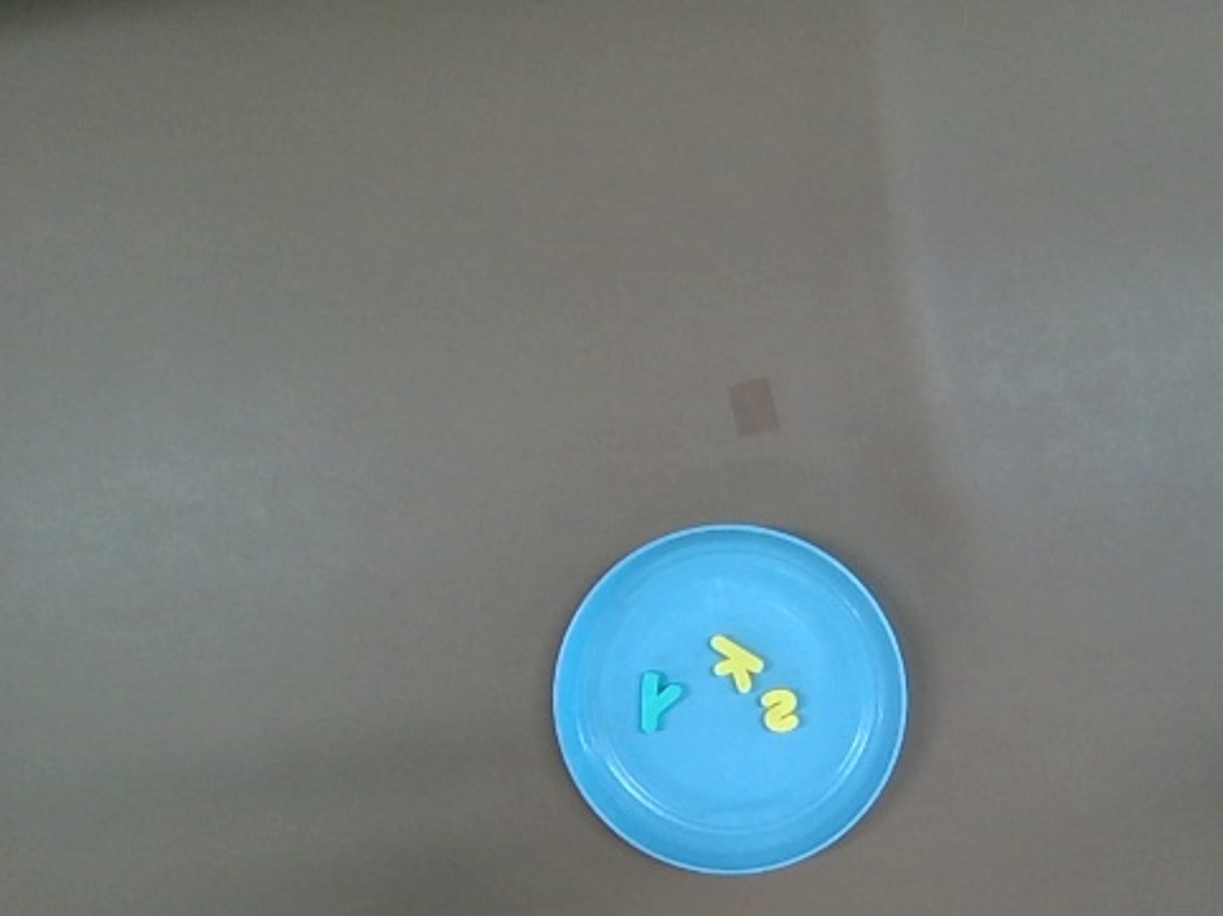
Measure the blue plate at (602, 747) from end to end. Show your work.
Actual size ≈ 19.9 cm
Edges: (554, 700), (907, 700)
Size in the image = 907 - 554 = 353 px
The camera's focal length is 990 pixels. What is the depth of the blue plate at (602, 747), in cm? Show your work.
Depth = focal length · actual size / size in the image = 990 · 19.9 / 353 = 55.8 cm
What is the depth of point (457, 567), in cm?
57.3
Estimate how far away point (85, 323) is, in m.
0.568
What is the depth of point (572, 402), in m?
0.566
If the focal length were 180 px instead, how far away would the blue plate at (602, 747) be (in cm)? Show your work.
Depth = focal length · actual size / size in the image = 180 · 19.9 / 353 = 10.1 cm
